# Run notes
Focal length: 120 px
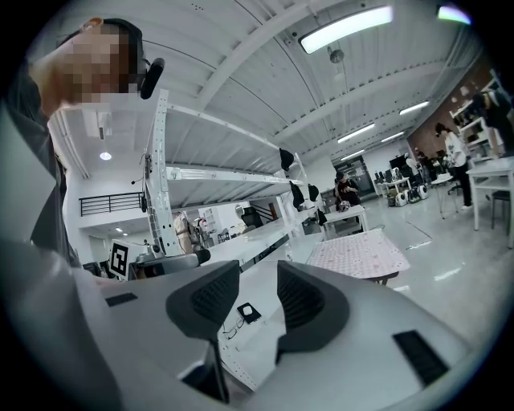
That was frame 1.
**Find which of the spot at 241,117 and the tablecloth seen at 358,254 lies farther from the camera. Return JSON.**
{"estimate": "spot at 241,117"}

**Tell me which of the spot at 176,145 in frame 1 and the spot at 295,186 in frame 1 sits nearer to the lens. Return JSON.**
{"estimate": "spot at 176,145 in frame 1"}

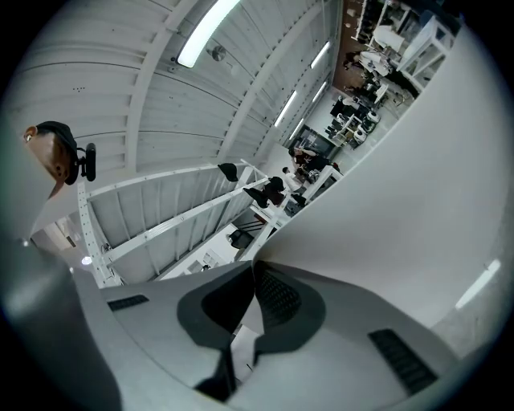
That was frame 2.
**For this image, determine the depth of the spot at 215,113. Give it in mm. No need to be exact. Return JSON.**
{"estimate_mm": 1699}

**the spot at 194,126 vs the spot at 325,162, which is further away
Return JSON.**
{"estimate": "spot at 325,162"}

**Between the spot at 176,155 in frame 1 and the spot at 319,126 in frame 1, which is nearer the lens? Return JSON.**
{"estimate": "spot at 176,155 in frame 1"}

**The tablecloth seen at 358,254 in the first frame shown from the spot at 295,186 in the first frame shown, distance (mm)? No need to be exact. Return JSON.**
{"estimate_mm": 820}

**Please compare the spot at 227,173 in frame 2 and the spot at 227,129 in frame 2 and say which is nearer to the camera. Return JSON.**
{"estimate": "spot at 227,173 in frame 2"}

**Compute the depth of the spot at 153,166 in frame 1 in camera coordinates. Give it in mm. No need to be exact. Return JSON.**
{"estimate_mm": 358}

